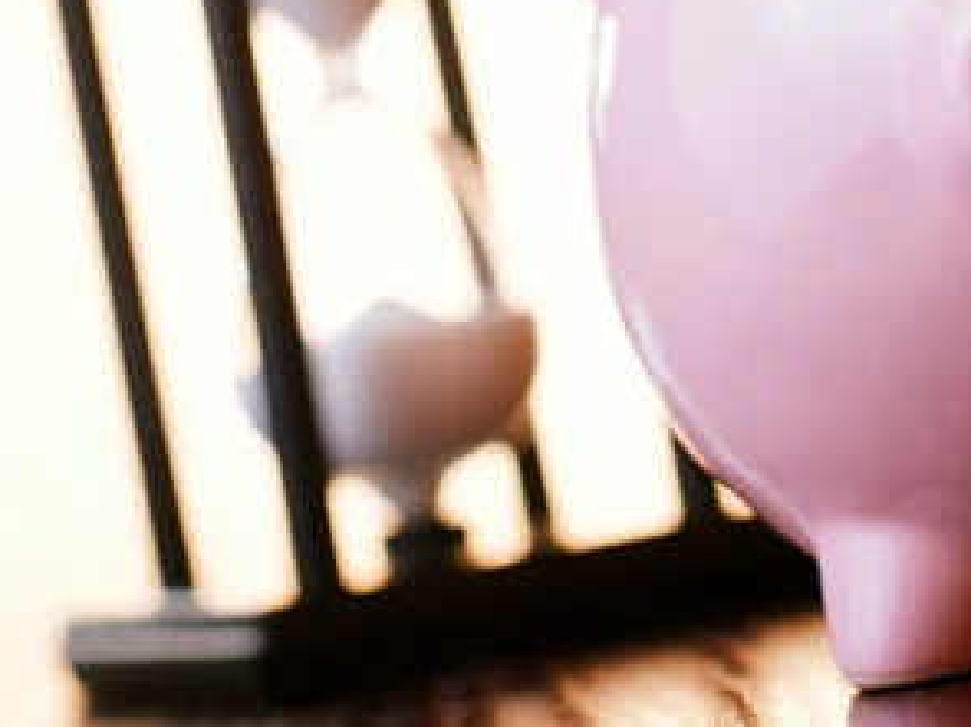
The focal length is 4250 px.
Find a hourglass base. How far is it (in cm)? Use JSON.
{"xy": [442, 620], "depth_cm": 50.3}
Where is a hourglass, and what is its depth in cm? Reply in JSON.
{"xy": [324, 97], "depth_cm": 53.6}
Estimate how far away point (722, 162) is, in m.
0.431
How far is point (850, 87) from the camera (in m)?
0.423
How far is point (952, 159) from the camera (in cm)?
41.7
